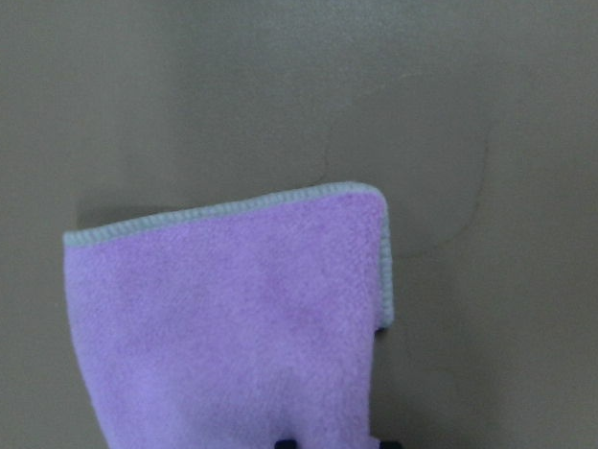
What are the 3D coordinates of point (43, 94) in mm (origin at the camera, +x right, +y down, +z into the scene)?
(-103, -52, 178)

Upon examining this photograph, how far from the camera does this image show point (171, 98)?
0.176 m

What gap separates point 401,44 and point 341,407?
0.133 meters

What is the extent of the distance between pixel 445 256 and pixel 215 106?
108mm

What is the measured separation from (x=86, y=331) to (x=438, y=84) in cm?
16.3

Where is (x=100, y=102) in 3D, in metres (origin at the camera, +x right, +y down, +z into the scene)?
(-0.079, -0.049, 0.177)

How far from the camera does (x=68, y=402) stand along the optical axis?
0.188 m

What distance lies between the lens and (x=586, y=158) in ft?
0.552

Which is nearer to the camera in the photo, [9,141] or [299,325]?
[299,325]

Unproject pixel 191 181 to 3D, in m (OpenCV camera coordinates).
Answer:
(-0.043, -0.017, 0.178)

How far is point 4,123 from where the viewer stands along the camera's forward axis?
0.591 feet

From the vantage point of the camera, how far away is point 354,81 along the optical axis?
171mm

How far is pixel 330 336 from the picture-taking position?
0.154 metres

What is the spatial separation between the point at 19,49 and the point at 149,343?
128 mm

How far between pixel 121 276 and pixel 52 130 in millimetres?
67

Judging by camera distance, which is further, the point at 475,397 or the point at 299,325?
the point at 475,397

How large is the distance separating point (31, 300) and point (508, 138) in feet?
0.668

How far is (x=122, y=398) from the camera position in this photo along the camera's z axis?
6.48 inches

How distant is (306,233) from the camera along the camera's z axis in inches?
6.51

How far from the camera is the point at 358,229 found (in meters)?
0.163
